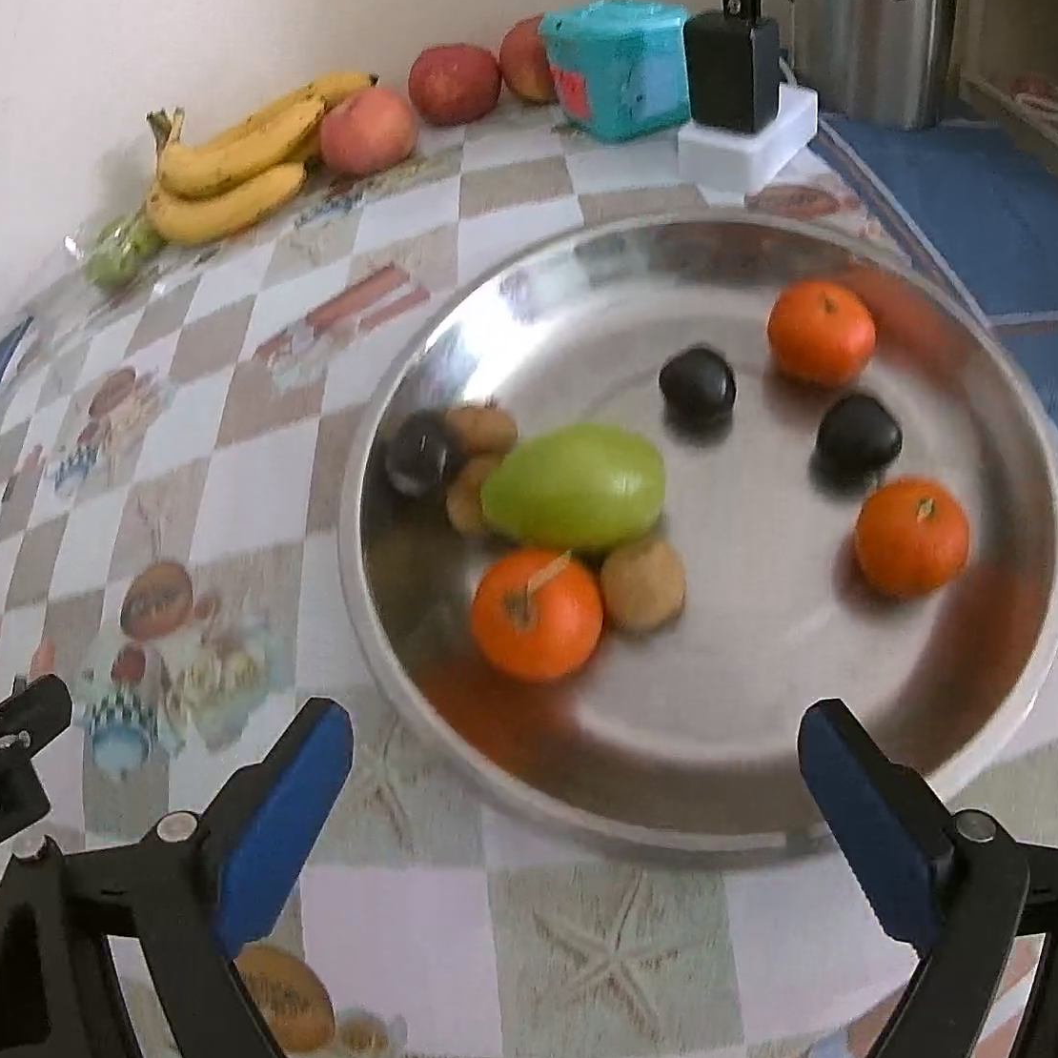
### For my lab report, what is the width of the orange at (534, 618) in cm?
about 3.6 cm

### Which is the closer of the two, the black charger at (745, 62) or the round steel plate at (666, 746)?
the round steel plate

### What's the depth to the orange at (534, 618) in cm?
about 15.0 cm

